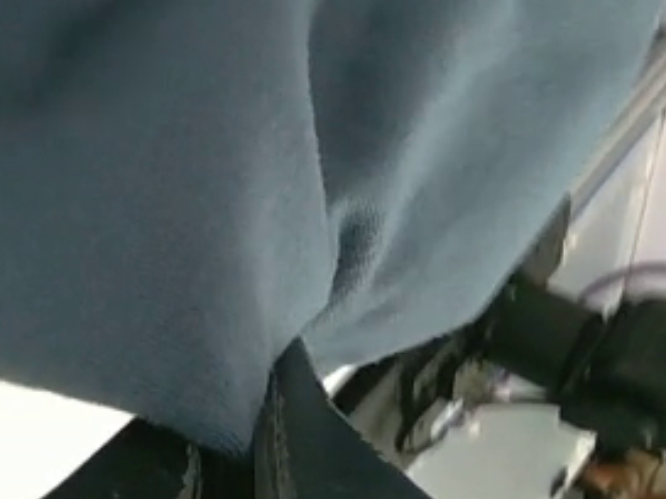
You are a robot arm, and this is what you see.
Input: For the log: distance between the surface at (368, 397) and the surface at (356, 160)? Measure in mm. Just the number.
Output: 404
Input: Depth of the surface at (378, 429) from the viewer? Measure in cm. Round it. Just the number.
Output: 56
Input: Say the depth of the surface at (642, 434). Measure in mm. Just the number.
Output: 555
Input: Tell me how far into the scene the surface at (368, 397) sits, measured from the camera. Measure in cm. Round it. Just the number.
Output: 53
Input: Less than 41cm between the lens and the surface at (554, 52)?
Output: yep
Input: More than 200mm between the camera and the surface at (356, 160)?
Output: nope
